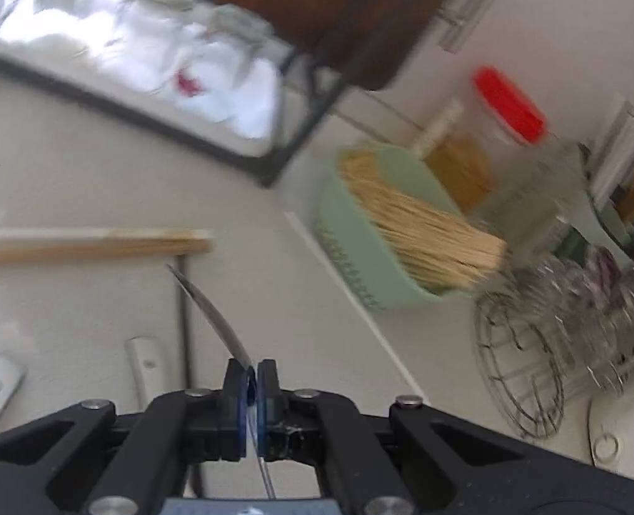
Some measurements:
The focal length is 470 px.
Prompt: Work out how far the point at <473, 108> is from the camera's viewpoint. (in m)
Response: It's roughly 0.414m from the lens.

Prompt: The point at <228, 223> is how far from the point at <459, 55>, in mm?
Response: 311mm

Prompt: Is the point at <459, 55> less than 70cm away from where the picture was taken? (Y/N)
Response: Y

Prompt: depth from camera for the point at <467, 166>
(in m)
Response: Close to 0.442m.

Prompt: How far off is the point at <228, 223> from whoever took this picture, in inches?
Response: 12.8in, roughly.

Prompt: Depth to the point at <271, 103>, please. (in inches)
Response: The depth is 15.7in.

